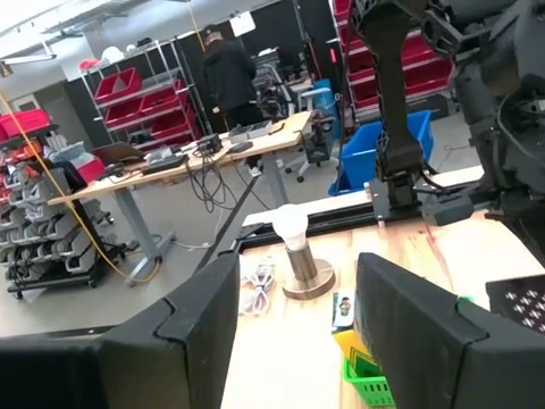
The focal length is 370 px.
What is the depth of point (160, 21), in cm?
458.2
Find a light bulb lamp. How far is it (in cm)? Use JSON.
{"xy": [311, 282], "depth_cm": 63.2}
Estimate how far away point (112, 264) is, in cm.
308.7
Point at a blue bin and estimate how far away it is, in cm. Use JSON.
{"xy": [357, 169], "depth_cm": 196.5}
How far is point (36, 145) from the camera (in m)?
2.540
